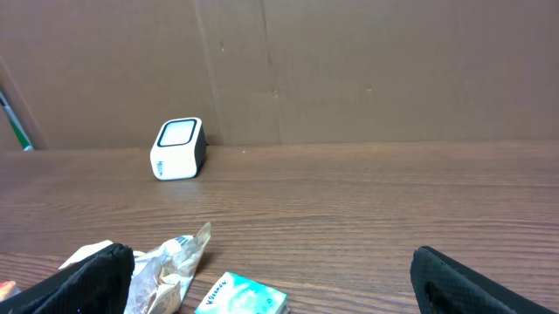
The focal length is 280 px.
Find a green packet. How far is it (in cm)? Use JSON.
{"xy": [238, 296], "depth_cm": 26.5}
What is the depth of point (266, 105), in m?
0.626
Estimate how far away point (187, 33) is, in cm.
59.8
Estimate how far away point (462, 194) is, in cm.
40.5
